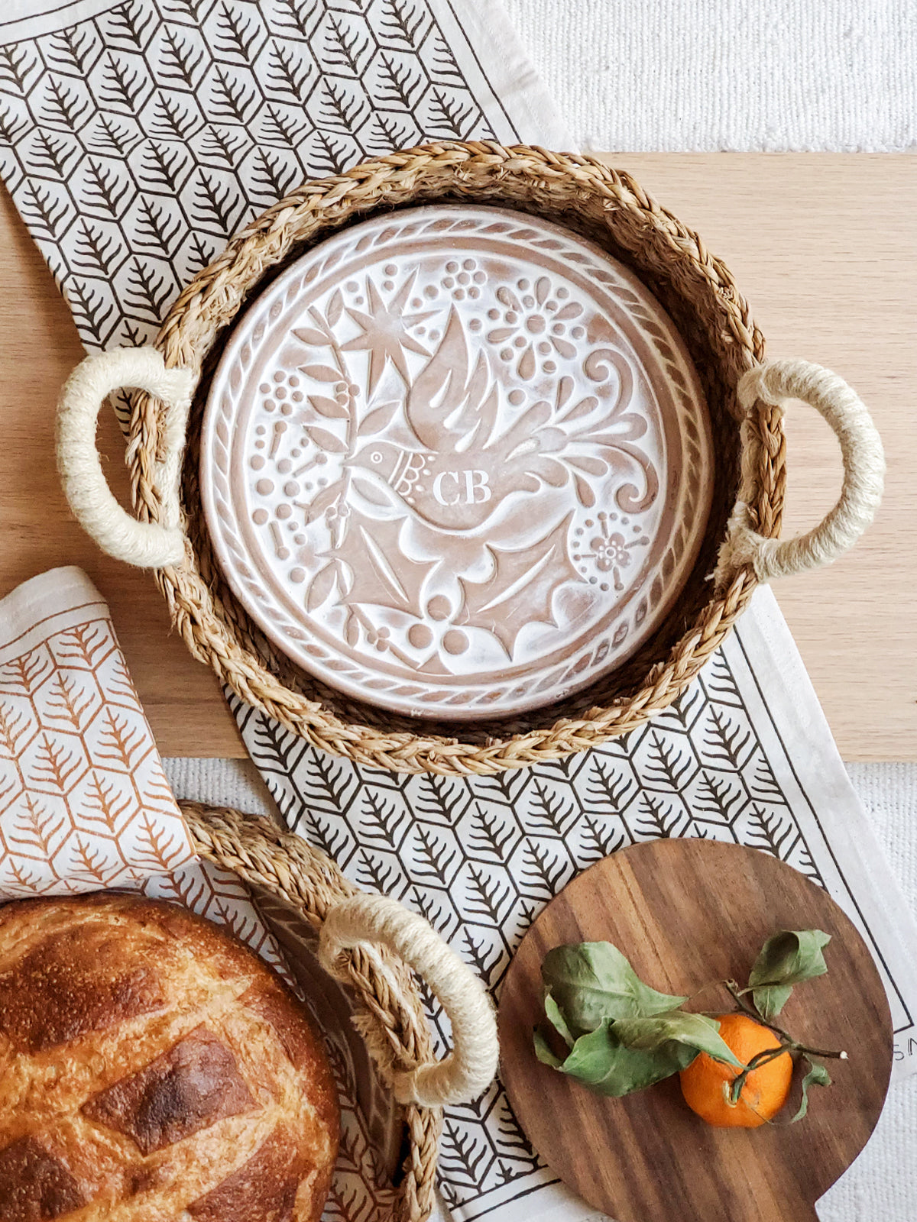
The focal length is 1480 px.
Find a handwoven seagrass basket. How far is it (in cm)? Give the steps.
Pixel: (701, 331)
Edges: (65, 472), (878, 441)
Span in the image = √((878 − 65)² + (472 − 441)²) = 814 px
True span ≈ 35.3 cm
Distance = focal length × true span ÷ span in the image = 1480 × 35.3 ÷ 814 = 64.2 cm
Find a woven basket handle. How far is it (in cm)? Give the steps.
Pixel: (853, 488)
Edges: (784, 576), (821, 366)
Span in the image = √((821 − 784)² + (576 − 366)²) = 213 px
True span ≈ 8.6 cm
Distance = focal length × true span ÷ span in the image = 1480 × 8.6 ÷ 213 = 59.8 cm
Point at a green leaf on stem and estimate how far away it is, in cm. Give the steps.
Pixel: (615, 1061)
Edges: (536, 1055), (688, 1065)
Span in the image = √((688 − 536)² + (1065 − 1055)²) = 152 px
True span ≈ 6.9 cm
Distance = focal length × true span ÷ span in the image = 1480 × 6.9 ÷ 152 = 67.2 cm
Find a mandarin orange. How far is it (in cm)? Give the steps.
Pixel: (720, 1077)
Edges: (707, 1122), (772, 1032)
Span in the image = √((772 − 707)² + (1122 − 1032)²) = 111 px
True span ≈ 5.0 cm
Distance = focal length × true span ÷ span in the image = 1480 × 5.0 ÷ 111 = 66.7 cm
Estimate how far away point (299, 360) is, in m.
0.685
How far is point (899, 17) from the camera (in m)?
0.723
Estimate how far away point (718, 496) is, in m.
0.699
